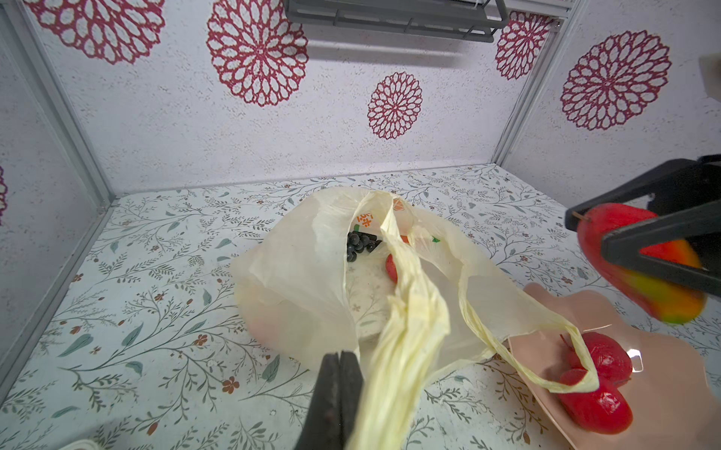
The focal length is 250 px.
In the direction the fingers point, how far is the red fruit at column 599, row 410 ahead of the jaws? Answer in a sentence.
The red fruit at column 599, row 410 is 90 millimeters ahead.
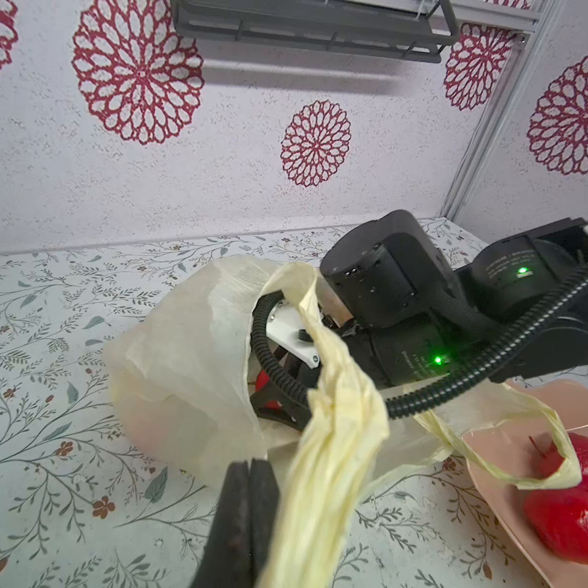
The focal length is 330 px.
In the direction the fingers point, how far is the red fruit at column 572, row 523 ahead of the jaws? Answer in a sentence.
The red fruit at column 572, row 523 is 100 millimeters ahead.
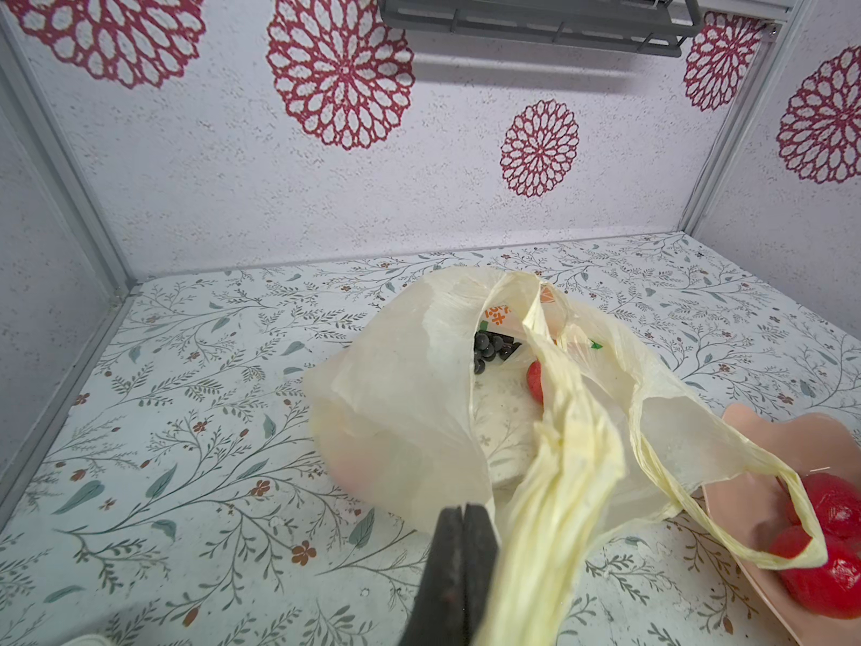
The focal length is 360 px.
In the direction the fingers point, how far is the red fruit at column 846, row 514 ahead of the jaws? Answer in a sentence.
The red fruit at column 846, row 514 is 145 millimeters ahead.
